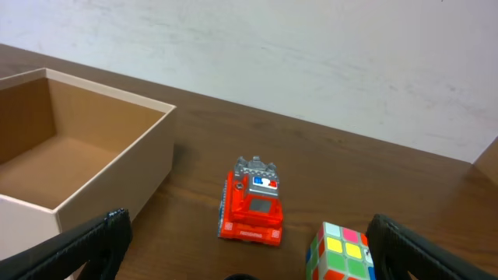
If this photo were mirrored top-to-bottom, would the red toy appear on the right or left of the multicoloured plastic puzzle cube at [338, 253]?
left
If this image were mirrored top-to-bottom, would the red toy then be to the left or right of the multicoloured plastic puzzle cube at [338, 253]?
left
